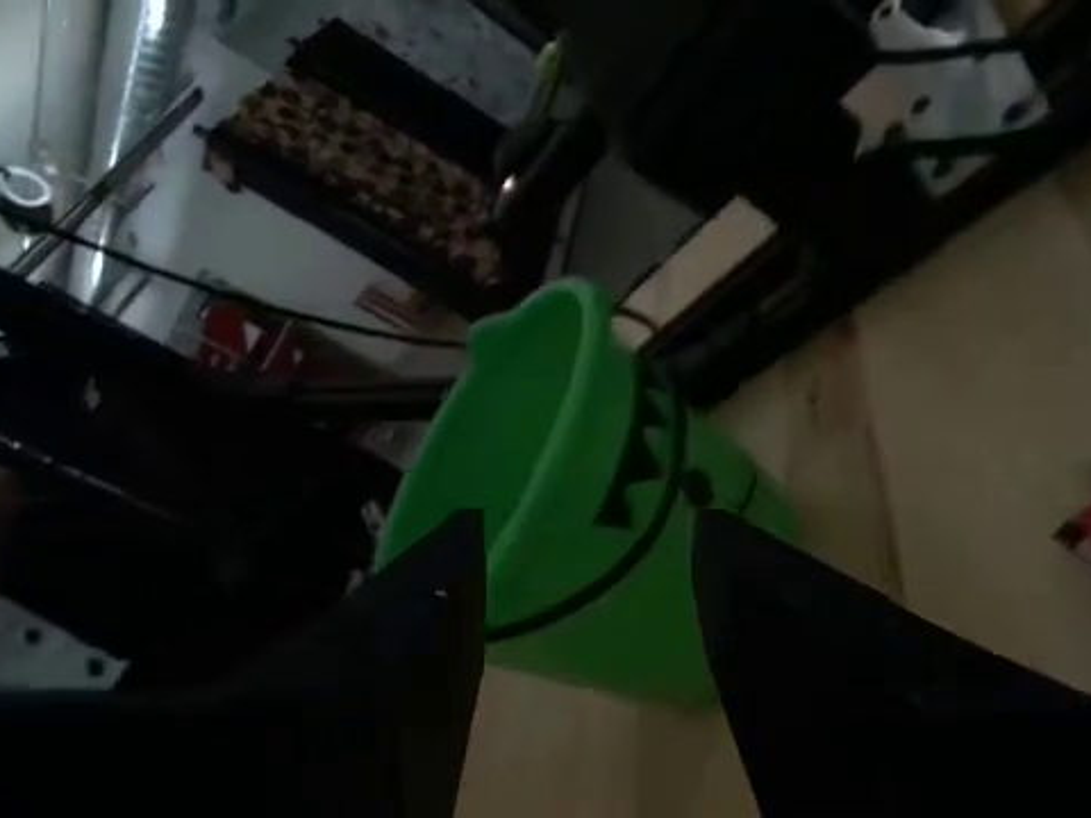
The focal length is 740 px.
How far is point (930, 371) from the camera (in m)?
0.29
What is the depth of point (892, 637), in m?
0.07
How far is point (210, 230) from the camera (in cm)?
535.1
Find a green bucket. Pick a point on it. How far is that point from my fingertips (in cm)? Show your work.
Where the fingertips would meet: at (596, 538), depth ≈ 10.9 cm
Green bucket: at (569, 446), depth ≈ 23.0 cm
Forward = object depth - fingertip depth = 23.0 - 10.9 = 12.1 cm
Right of the fingertips ≈ 0.3 cm
Down from the fingertips ≈ -0.8 cm
Distance = √(forward² + right² + down²) = √(12.1² + 0.3² + (-0.8)²) = 12.1 cm
